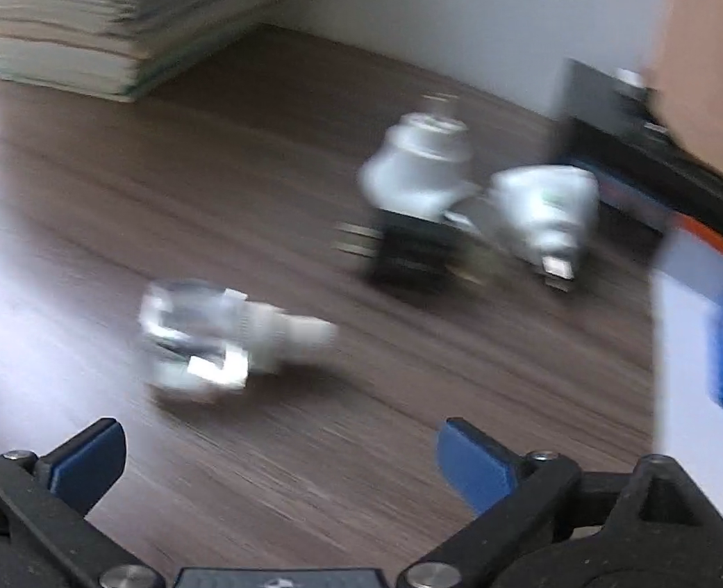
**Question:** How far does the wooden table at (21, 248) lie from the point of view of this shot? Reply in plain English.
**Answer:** Roughly 23.8 cm from the viewpoint.

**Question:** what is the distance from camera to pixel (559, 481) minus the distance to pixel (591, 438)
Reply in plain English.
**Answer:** About -14.4 cm.

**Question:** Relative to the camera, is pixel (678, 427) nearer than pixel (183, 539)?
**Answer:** no

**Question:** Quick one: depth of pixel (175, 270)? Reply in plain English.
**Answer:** It's 25.2 cm away.

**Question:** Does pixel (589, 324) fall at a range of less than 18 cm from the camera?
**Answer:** no

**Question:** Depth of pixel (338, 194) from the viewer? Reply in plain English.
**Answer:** Roughly 32.3 cm.

